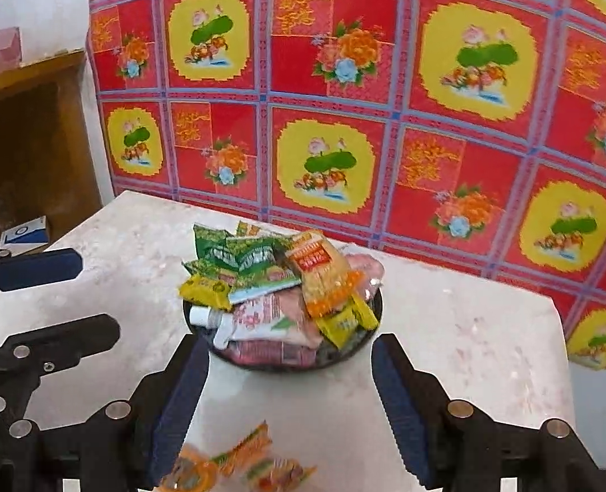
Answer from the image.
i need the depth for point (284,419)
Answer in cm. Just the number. 22.9
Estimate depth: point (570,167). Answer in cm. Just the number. 28.1
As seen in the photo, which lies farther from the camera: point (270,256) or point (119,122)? point (119,122)
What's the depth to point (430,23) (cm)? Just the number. 26.6
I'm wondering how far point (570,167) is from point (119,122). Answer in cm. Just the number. 59.7
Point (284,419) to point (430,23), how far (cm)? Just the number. 36.0
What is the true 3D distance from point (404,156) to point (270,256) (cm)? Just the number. 18.4
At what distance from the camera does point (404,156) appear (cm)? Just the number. 35.3
